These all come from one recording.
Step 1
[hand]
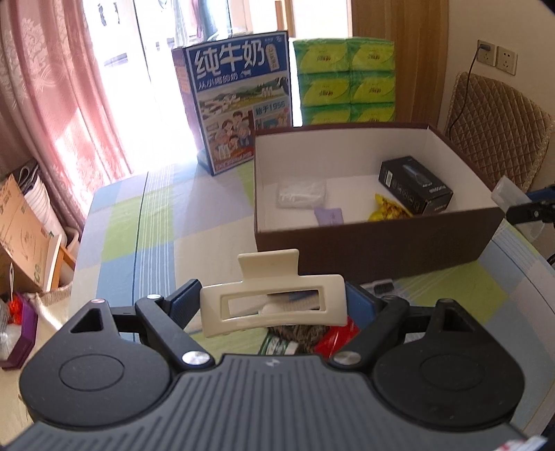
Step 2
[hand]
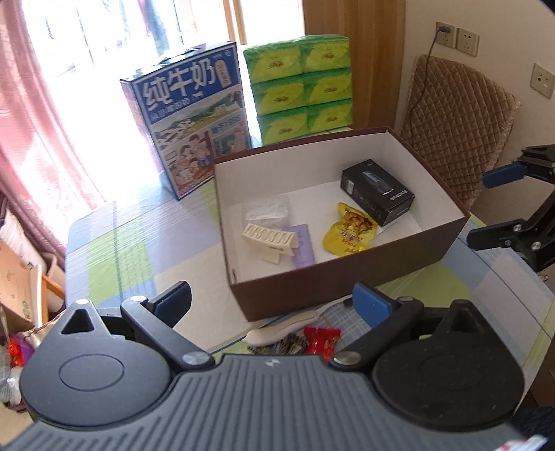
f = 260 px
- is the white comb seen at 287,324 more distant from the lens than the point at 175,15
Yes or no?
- no
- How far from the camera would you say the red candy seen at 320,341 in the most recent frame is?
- 12 in
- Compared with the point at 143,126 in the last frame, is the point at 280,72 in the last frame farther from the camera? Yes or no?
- yes
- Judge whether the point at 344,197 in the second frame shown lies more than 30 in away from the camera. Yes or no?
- no
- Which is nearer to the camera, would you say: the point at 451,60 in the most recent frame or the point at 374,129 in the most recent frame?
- the point at 374,129 in the most recent frame
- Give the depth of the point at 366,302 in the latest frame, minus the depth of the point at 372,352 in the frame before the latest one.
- 2 in
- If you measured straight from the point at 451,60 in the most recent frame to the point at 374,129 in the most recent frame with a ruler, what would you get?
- 23 in
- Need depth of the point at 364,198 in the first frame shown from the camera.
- 18 in
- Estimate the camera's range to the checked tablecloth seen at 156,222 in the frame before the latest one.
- 18 in
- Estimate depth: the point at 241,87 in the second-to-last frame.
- 18 in
